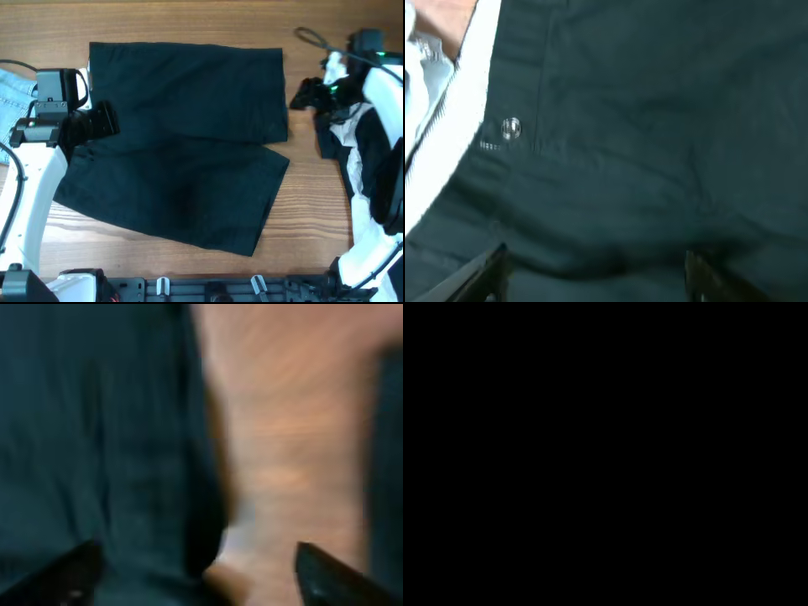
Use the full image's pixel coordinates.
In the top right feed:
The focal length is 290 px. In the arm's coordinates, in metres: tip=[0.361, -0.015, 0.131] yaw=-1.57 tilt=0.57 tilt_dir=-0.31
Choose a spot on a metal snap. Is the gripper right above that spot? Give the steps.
Metal snap: pixel (512, 129)
Where the gripper would land: (564, 210)
Offset right in the image ≈ -0.043 m
Offset up in the image ≈ 0.065 m
Image right, in the arm's axes = (cos(yaw), sin(yaw)) = (cos(-1.57), sin(-1.57)) = (0.001, -1.000)
Image up, in the arm's axes = (-sin(yaw), cos(yaw)) = (1.000, 0.001)
Move = offset right · image right + offset up · image up = -0.043 · (0.001, -1.000) + 0.065 · (1.000, 0.001) = (0.065, 0.043) m
Goal = tip + move = (0.361, -0.015) + (0.065, 0.043) = (0.426, 0.028) m
Length of the move = √(0.065² + 0.043²) = 0.078 m
Lined up (within 0.02 m)? 0.078 ≥ 0.02, so no
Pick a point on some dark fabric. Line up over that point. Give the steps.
Dark fabric: pixel (688, 128)
Where the gripper would land: (564, 210)
Offset right in the image ≈ 0.110 m
Offset up in the image ≈ 0.073 m
Image right, in the arm's axes = (cos(yaw), sin(yaw)) = (cos(-1.57), sin(-1.57)) = (0.001, -1.000)
Image up, in the arm's axes = (-sin(yaw), cos(yaw)) = (1.000, 0.001)
Move = offset right · image right + offset up · image up = 0.110 · (0.001, -1.000) + 0.073 · (1.000, 0.001) = (0.073, -0.110) m
Goal = tip + move = (0.361, -0.015) + (0.073, -0.110) = (0.434, -0.125) m
Length of the move = √(0.073² + (-0.110)²) = 0.132 m
Already lined up (within 0.02 m)? 0.132 ≥ 0.02, so no
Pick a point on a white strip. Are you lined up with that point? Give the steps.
White strip: pixel (448, 146)
Where the gripper would land: (564, 210)
Offset right in the image ≈ -0.089 m
Offset up in the image ≈ 0.049 m
Image right, in the arm's axes = (cos(yaw), sin(yaw)) = (cos(-1.57), sin(-1.57)) = (0.001, -1.000)
Image up, in the arm's axes = (-sin(yaw), cos(yaw)) = (1.000, 0.001)
Move = offset right · image right + offset up · image up = -0.089 · (0.001, -1.000) + 0.049 · (1.000, 0.001) = (0.049, 0.089) m
Goal = tip + move = (0.361, -0.015) + (0.049, 0.089) = (0.410, 0.074) m
Length of the move = √(0.049² + 0.089²) = 0.102 m
Lined up (within 0.02 m)? 0.102 ≥ 0.02, so no
